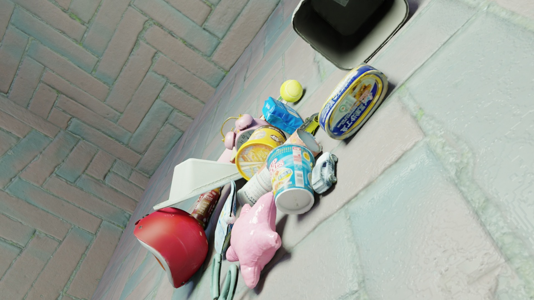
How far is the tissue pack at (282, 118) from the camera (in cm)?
100.5
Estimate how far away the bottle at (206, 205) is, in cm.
122.5
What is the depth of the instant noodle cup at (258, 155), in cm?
92.5
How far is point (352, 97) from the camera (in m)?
0.684
